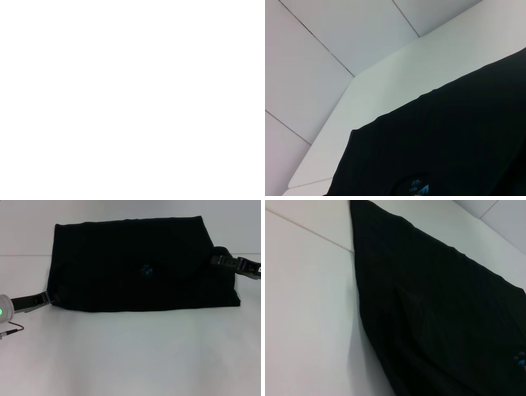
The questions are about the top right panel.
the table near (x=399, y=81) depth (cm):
76.1
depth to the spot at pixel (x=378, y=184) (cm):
45.8
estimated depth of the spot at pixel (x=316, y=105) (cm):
97.5
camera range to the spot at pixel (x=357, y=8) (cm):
88.8
